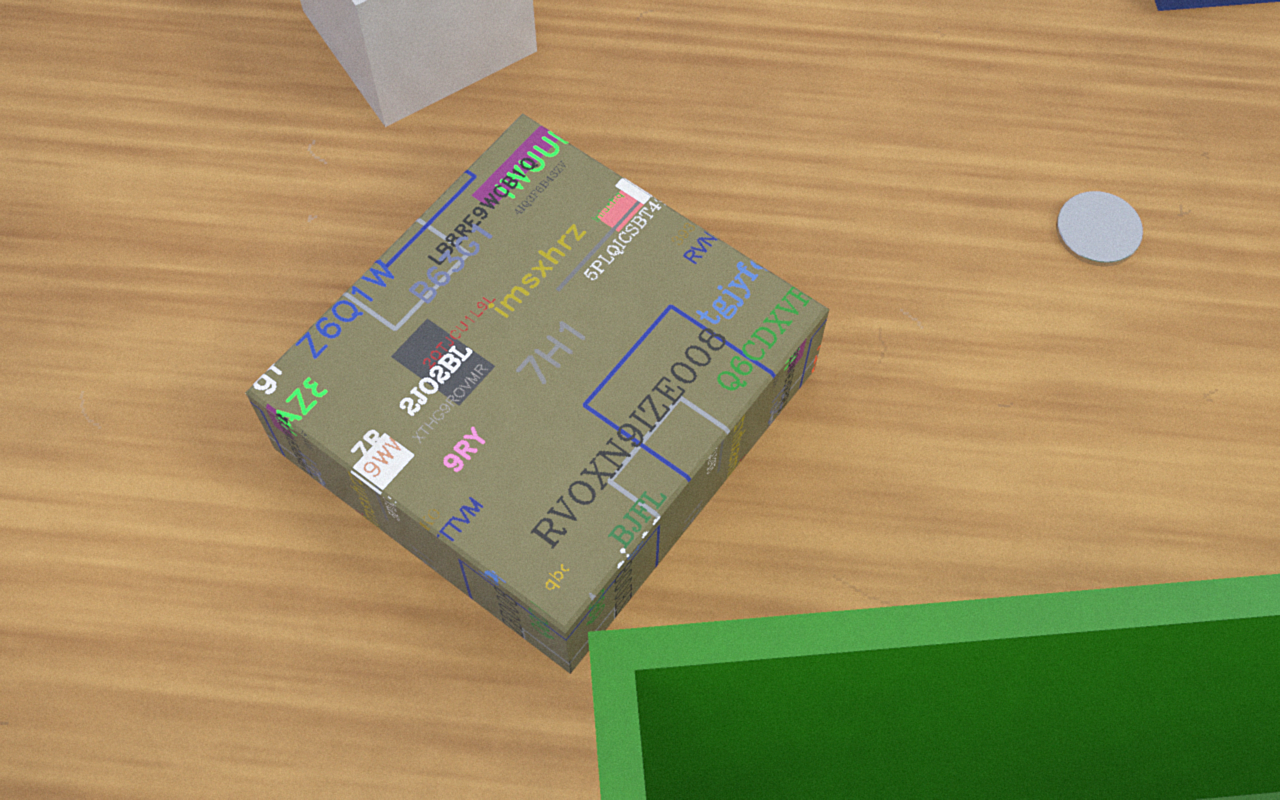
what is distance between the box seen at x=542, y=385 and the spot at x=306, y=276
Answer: 2.9 inches
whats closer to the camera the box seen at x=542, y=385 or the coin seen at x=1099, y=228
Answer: the box
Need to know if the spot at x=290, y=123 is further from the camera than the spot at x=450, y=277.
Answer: yes
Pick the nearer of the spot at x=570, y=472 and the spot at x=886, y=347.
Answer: the spot at x=570, y=472
